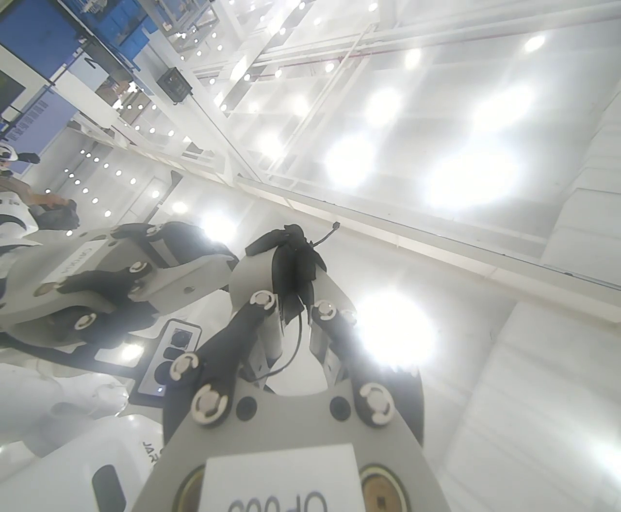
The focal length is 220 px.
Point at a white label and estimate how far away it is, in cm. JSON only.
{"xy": [318, 479], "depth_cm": 5.1}
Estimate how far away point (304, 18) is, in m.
5.128
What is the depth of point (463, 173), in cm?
246.8
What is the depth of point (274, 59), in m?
5.484
